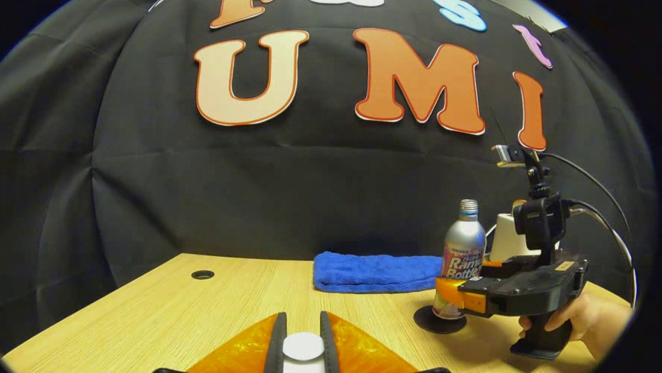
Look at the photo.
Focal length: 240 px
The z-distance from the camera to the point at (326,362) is 0.079m.
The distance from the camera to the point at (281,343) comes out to 0.094m.
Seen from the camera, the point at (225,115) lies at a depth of 0.548m.
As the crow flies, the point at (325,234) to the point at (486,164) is 0.514m.
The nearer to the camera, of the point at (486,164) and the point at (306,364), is the point at (306,364).
